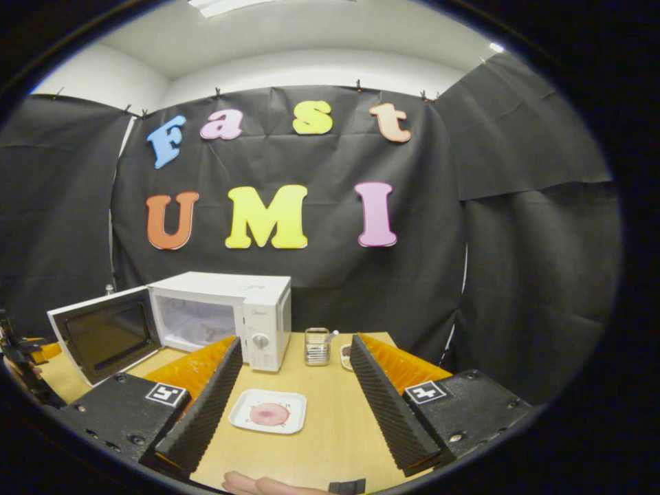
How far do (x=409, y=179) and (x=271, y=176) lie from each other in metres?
0.609

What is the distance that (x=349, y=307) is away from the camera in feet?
3.008

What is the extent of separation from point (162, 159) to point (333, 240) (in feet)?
3.222

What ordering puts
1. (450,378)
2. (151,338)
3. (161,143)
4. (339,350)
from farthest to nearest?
(161,143), (339,350), (151,338), (450,378)

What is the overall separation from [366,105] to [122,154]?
4.578ft

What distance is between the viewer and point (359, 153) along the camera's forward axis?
0.901m

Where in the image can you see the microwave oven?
(221, 312)

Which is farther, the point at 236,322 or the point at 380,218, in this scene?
the point at 380,218

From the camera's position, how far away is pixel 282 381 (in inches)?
18.23

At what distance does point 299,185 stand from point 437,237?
67.1 cm

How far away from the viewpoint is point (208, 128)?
83.8cm

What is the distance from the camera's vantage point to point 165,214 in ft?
2.677

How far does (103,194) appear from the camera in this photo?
2.103 feet

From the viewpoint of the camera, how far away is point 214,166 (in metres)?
0.851

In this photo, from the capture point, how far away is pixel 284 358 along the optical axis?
0.585 metres

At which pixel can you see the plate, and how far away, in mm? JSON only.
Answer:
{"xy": [267, 412], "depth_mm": 324}

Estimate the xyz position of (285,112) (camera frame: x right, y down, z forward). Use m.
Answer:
(-0.176, -0.747, 0.872)

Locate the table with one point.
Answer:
(327, 425)

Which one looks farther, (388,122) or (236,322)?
(388,122)

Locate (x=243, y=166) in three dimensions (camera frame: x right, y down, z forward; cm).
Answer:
(-36.9, -41.9, 87.0)
